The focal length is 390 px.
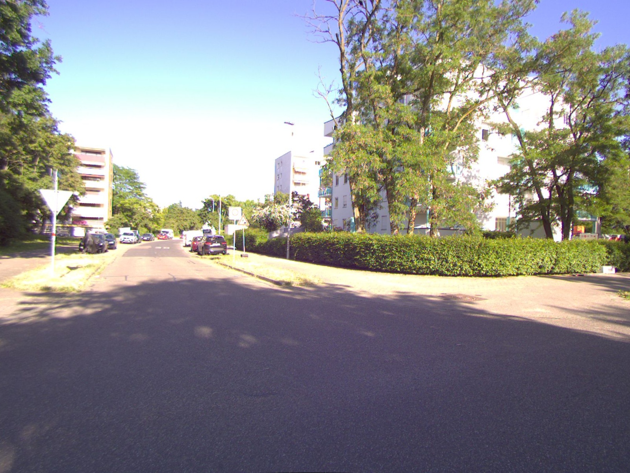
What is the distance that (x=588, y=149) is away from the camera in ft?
79.8

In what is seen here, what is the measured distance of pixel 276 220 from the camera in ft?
173

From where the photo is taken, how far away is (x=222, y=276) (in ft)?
47.6

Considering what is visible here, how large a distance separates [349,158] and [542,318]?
1284cm

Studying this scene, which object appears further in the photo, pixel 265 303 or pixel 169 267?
pixel 169 267

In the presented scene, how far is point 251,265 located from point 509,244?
11.1m

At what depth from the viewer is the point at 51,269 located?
13711 millimetres

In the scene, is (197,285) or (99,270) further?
(99,270)

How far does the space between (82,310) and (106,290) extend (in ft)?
9.78

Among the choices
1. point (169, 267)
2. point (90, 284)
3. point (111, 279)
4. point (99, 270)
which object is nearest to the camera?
point (90, 284)

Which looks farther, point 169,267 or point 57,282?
point 169,267

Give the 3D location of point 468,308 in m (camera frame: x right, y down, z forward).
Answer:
(3.64, 1.65, 9.23)

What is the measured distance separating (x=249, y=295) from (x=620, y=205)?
73994mm

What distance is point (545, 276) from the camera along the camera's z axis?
603 inches

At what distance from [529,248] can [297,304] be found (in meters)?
11.9

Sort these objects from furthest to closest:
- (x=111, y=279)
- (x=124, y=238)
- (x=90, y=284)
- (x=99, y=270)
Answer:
1. (x=124, y=238)
2. (x=99, y=270)
3. (x=111, y=279)
4. (x=90, y=284)

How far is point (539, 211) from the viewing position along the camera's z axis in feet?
91.4

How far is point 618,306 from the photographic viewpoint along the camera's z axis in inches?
392

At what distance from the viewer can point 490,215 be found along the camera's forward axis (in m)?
37.6

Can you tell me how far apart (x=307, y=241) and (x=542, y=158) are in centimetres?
1429

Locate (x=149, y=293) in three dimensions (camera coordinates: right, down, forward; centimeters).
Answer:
(-430, 143, 1001)

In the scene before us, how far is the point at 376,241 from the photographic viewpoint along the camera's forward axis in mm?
16814

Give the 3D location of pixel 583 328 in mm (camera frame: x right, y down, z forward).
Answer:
(5077, 1659, 7369)
